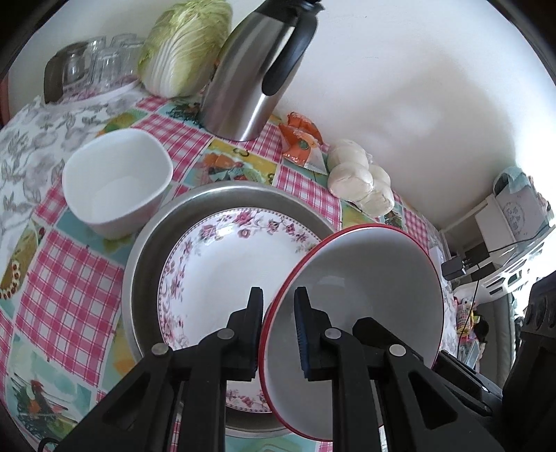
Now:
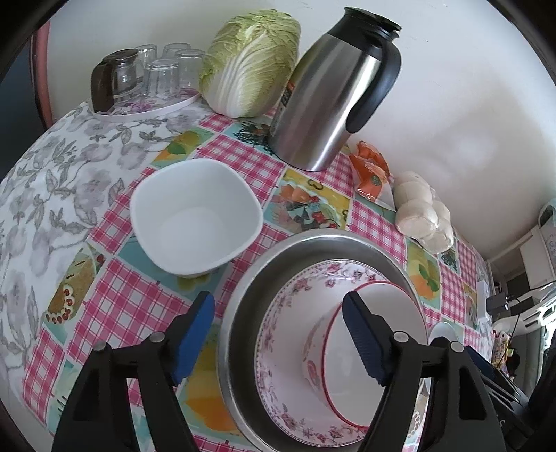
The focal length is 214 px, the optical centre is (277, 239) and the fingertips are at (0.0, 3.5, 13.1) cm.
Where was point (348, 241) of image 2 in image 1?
[261, 192]
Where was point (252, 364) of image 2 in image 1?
[155, 309]
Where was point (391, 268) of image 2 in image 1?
[312, 219]
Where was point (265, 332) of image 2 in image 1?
[169, 276]
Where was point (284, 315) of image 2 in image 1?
[193, 264]
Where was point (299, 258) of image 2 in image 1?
[207, 208]
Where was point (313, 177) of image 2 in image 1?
[240, 146]
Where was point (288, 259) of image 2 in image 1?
[195, 209]
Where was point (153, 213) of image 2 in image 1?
[82, 181]
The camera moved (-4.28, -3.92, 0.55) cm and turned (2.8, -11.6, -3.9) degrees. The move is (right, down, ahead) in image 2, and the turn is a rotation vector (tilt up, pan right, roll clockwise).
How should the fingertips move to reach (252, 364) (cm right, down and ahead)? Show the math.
Same point in image 1: (155, 309)
Lens distortion: too large to triangulate
Depth ≈ 13.1 cm
Right of the camera ≈ -1.8 cm
Down from the camera ≈ 8.9 cm
Offset = (right, down, depth) − fingertips = (-1.8, 8.9, 13.1) − (0.0, 3.5, 13.1) = (-1.8, 5.4, 0.0) cm
If I closed now, would that point be between the fingertips? no
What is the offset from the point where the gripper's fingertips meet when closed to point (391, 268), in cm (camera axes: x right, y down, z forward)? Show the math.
Same point in image 1: (312, 219)
Lens distortion: too large to triangulate
Depth ≈ 22.1 cm
Right of the camera ≈ 13.2 cm
Down from the camera ≈ 3.5 cm
Offset = (right, down, depth) − fingertips = (13.2, 3.5, 22.1) − (0.0, 3.5, 13.1) = (13.2, 0.0, 9.0) cm
If I closed now, would that point be between the fingertips? no
